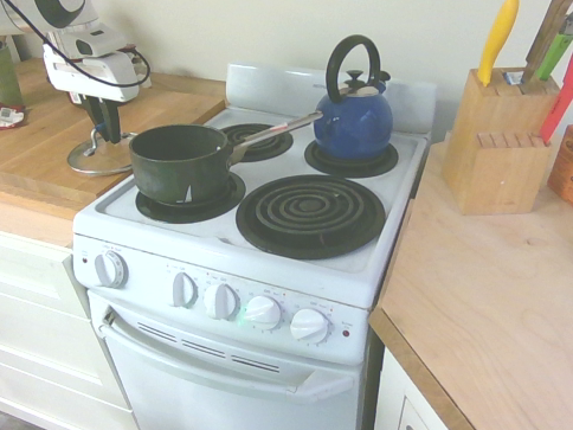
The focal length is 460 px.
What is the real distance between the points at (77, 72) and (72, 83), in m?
0.03
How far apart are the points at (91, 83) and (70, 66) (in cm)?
5.4
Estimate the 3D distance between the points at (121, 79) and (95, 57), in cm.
4.9
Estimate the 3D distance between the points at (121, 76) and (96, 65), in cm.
4.6
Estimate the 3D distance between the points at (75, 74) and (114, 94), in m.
0.09
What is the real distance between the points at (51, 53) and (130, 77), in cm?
16.6
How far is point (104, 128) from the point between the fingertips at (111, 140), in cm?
2.5
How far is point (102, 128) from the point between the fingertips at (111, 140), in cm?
2.7
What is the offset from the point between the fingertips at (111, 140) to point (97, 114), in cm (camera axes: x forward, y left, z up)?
-2.7, 1.5, 4.5
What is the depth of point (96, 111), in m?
0.85
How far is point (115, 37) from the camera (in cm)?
74.6
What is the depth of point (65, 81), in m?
0.82
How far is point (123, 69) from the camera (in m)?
0.75
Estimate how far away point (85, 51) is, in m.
0.73
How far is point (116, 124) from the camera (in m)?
0.85
